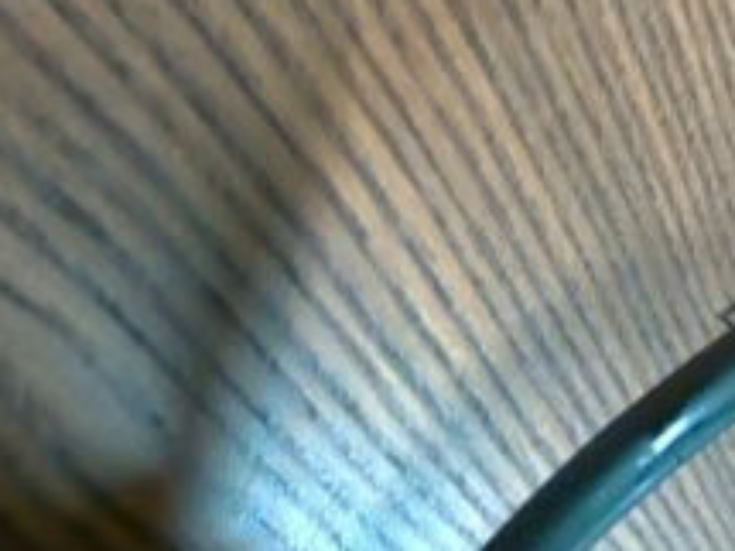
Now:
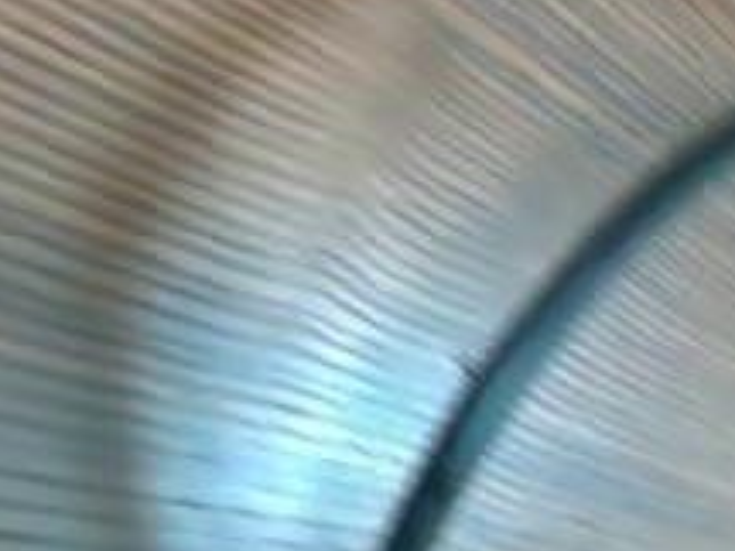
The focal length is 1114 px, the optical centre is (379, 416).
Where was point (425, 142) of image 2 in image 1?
out of view
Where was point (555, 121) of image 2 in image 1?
out of view
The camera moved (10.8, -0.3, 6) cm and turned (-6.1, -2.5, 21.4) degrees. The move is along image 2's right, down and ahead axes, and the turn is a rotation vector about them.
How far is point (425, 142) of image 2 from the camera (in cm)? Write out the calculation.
In image 1: out of view, so can't triangulate
Depth by eye ≈ 13.9 cm
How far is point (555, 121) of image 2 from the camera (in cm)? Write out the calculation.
In image 1: out of view, so can't triangulate
Depth by eye ≈ 15.6 cm
